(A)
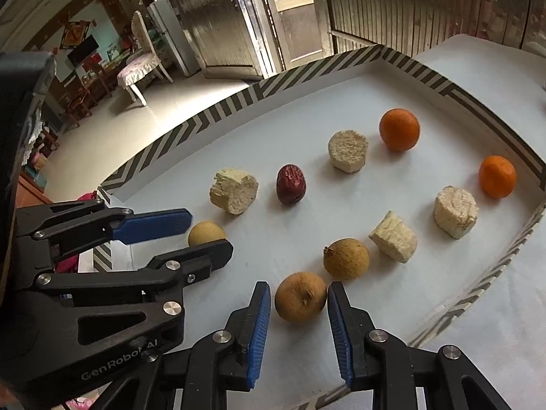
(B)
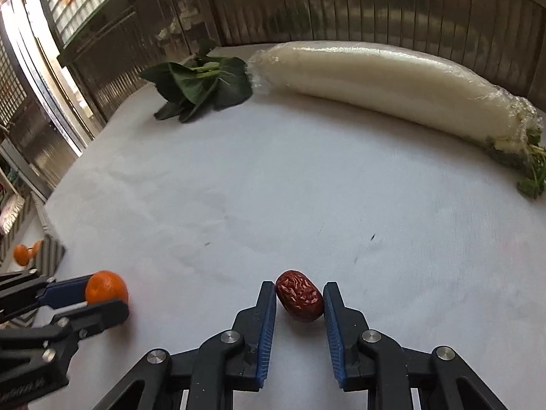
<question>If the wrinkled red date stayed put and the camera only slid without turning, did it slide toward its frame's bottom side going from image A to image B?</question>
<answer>no</answer>
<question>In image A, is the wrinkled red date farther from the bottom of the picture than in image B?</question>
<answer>yes</answer>
